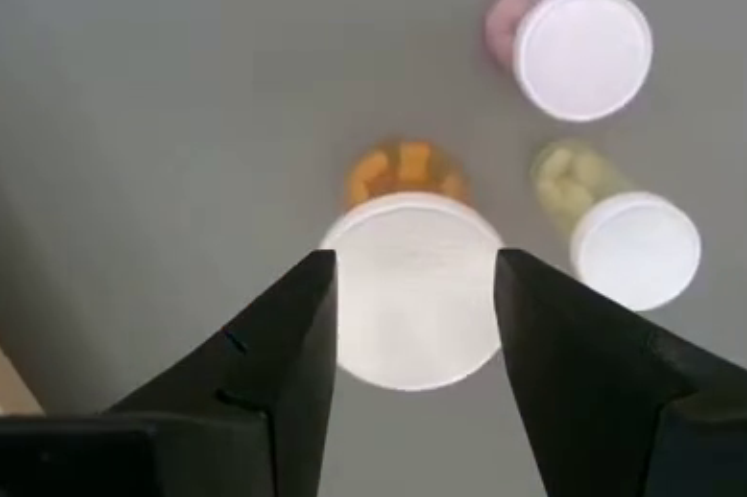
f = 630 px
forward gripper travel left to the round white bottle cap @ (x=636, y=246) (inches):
1.0
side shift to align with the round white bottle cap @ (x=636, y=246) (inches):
right by 1.9
